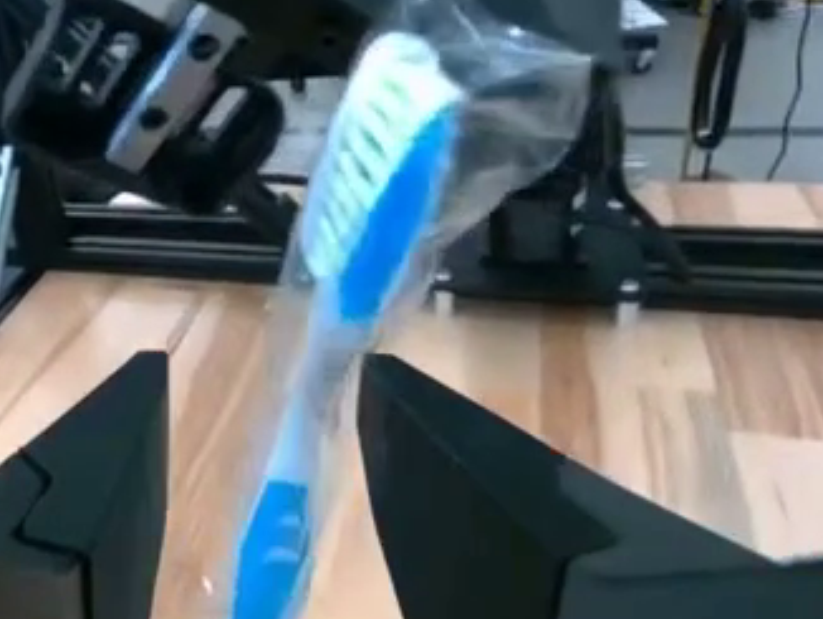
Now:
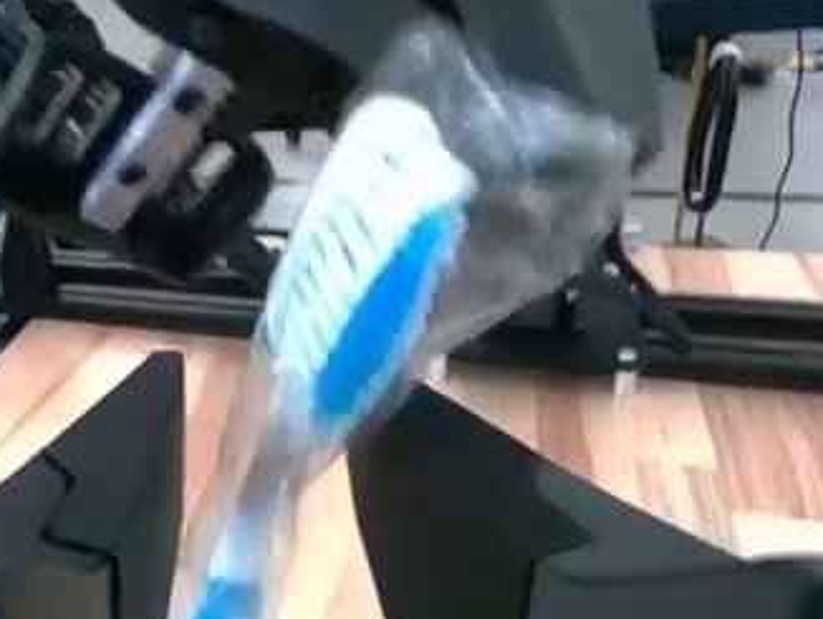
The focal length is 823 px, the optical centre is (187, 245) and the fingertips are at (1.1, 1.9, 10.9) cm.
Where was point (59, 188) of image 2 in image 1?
[85, 132]
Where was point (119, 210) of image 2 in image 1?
[141, 153]
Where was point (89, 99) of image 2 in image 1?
[109, 48]
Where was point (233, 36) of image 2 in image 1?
out of view
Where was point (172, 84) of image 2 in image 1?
[188, 32]
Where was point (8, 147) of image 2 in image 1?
[37, 95]
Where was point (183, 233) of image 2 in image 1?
[208, 177]
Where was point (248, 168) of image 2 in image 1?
[262, 108]
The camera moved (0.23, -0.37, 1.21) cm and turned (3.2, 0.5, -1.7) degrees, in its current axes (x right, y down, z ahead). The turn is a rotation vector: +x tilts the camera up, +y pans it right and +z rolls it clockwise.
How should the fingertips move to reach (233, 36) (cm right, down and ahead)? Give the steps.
In image 1: out of view, so can't triangulate
Depth by eye ≈ 12.8 cm
Right of the camera = (x − centre x) × depth ÷ focal length = (233 − 187) × 12.8 ÷ 823 = 0.7 cm
Down from the camera = (y − centre y) × depth ÷ focal length = (36 − 245) × 12.8 ÷ 823 = -3.3 cm
Offset = (right, down, depth) − fingertips = (0.7, -3.3, 12.8) − (1.1, 1.9, 10.9) = (-0.4, -5.2, 1.9) cm
Would the fingertips close on that exact spot? no
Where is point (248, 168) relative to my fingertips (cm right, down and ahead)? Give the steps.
In image 1: (262, 108)
Lens distortion: small
Without the rotation = (262, 108) rotated by (-3.2, -0.5, 1.7) degrees = (258, 157)
Disparity in y = 157 − 168 = -11 px
Pixels from centre = 157 − 245 = -88 px
Depth = (focal length × move down − pixels from centre × move ahead) ÷ disparity = (823 × (-0.37) − (-88) × 1.21) ÷ (-11) = (-304.51 − (-106.48)) ÷ (-11) = -198.03 ÷ (-11) = 18.0 cm
Right of the camera = (x − centre x) × depth ÷ focal length = (248 − 187) × 18.0 ÷ 823 = 1.3 cm
Down from the camera = (y − centre y) × depth ÷ focal length = (168 − 245) × 18.0 ÷ 823 = -1.7 cm
Offset = (right, down, depth) − fingertips = (1.3, -1.7, 18.0) − (1.1, 1.9, 10.9) = (0.2, -3.6, 7.1) cm
Would the fingertips close on that exact spot? no
